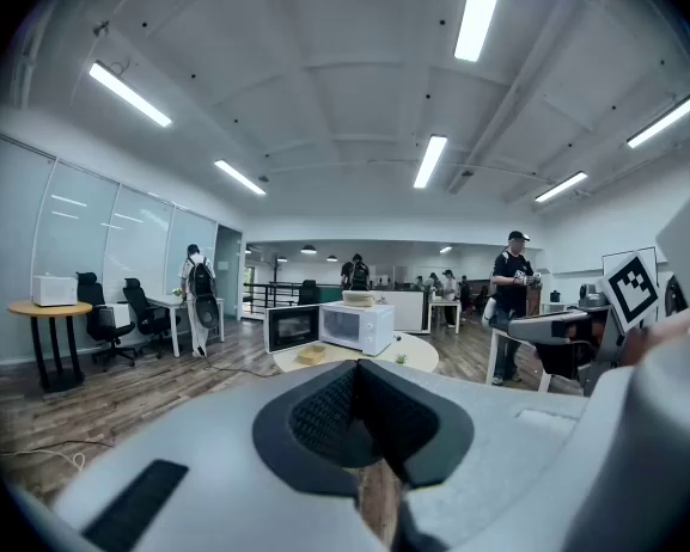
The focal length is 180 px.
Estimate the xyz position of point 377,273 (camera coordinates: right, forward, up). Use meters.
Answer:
(0.922, 5.123, 0.083)

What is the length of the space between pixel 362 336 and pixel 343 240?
3515 mm

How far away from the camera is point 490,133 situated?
1804mm

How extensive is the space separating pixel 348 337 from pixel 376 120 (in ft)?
10.78

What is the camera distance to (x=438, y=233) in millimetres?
3760

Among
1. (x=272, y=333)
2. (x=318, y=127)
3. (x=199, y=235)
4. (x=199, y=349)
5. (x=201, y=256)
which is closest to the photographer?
(x=272, y=333)

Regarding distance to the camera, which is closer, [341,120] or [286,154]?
[341,120]

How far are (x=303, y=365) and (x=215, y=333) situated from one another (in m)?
3.34

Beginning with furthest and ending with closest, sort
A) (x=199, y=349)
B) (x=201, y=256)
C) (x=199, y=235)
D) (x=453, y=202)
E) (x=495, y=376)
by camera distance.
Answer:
(x=453, y=202) > (x=199, y=235) > (x=201, y=256) > (x=199, y=349) > (x=495, y=376)

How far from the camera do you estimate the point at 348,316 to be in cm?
137.9

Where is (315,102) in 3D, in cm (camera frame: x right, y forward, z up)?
(-50.4, 209.5, 265.3)

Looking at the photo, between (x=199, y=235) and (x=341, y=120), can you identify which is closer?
(x=341, y=120)

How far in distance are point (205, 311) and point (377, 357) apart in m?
2.27

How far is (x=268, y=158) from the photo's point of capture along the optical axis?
11.372ft

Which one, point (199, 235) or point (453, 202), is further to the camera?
point (453, 202)

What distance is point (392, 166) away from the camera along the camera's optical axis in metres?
3.51

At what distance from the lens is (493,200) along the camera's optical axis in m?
3.50

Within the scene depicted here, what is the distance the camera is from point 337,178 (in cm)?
418.2

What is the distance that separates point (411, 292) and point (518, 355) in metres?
2.39

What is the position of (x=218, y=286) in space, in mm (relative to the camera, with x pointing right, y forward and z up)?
(-3466, 4457, -301)

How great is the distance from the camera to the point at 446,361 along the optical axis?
2394 mm

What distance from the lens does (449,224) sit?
3.72 metres

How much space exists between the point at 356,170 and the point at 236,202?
10.654 ft
